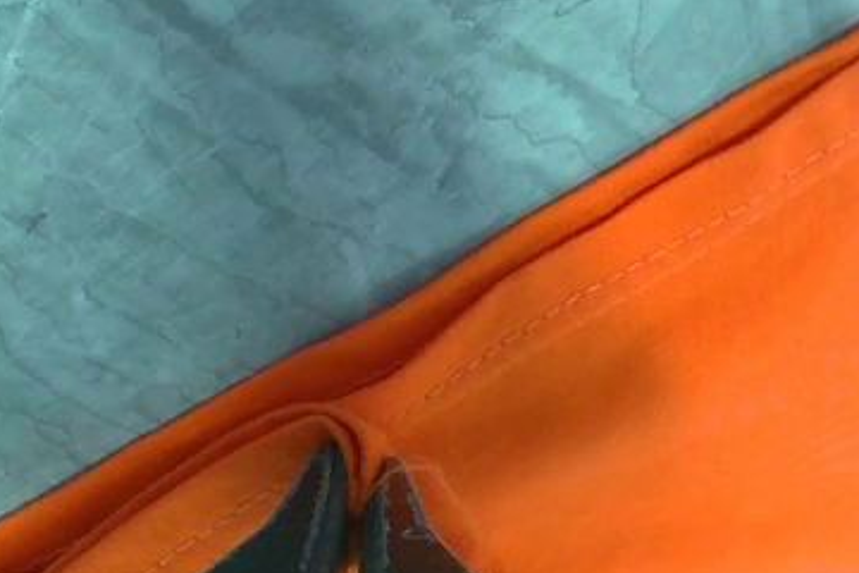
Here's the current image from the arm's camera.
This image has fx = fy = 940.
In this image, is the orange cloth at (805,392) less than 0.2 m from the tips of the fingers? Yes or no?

yes

